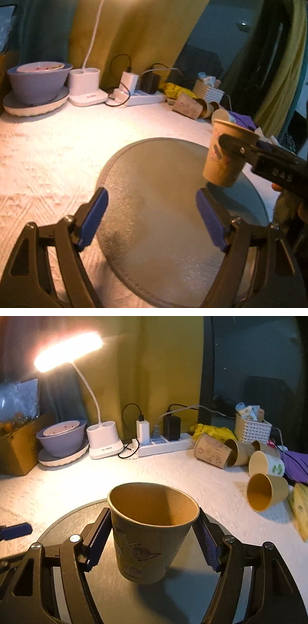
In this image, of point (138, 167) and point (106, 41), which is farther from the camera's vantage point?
point (106, 41)

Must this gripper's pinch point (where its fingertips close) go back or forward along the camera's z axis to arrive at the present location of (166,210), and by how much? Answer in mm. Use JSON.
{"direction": "forward", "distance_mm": 38}

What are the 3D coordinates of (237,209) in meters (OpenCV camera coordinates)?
(0.140, 0.093, 0.202)

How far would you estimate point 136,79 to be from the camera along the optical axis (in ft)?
1.207

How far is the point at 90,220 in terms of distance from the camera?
0.076 m

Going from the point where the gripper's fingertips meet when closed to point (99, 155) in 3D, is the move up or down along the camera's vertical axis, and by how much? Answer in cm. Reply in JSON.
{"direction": "up", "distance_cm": 3.1}

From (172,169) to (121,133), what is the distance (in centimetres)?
11.6

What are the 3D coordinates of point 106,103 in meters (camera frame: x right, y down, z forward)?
(-0.124, -0.135, 0.355)

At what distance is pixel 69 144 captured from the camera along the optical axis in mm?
199

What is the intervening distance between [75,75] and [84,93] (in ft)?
0.188

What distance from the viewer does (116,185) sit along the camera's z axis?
0.175 m

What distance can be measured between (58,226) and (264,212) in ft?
1.084

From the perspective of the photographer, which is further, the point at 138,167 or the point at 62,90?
the point at 62,90

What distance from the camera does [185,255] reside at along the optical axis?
5.00 inches

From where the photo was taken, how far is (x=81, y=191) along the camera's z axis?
0.490 feet

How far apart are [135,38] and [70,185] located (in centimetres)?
41.7

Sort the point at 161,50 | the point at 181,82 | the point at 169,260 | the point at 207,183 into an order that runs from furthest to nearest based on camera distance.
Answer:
the point at 181,82
the point at 161,50
the point at 207,183
the point at 169,260

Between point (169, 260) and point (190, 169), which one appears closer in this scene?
point (169, 260)

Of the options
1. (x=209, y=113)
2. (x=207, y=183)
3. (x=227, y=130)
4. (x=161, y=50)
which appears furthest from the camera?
(x=209, y=113)

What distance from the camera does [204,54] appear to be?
61.9 centimetres

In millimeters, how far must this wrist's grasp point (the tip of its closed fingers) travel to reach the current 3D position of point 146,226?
48

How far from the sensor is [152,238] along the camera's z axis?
135mm

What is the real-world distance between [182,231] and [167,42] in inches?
18.95

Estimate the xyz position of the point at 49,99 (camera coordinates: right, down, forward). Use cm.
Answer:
(-22.8, -11.9, 24.0)

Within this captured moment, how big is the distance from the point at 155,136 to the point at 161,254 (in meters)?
0.224

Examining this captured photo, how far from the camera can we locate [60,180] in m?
0.148

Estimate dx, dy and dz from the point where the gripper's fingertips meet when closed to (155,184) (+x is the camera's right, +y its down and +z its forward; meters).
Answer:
(0.005, 0.008, 0.066)
